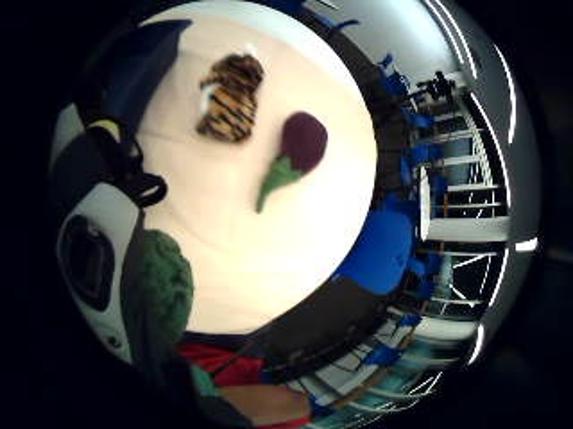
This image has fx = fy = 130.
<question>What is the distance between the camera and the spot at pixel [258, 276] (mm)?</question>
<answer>about 257 mm</answer>
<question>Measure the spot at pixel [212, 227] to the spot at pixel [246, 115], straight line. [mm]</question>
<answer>about 198 mm</answer>
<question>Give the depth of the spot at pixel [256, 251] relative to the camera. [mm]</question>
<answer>about 256 mm</answer>
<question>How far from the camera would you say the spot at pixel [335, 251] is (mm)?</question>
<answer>about 375 mm</answer>
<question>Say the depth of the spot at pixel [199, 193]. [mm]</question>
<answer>about 198 mm</answer>
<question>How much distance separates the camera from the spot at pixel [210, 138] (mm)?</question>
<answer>about 197 mm</answer>
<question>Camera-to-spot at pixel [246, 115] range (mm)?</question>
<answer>about 186 mm</answer>
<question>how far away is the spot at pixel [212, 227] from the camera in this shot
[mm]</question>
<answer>about 212 mm</answer>
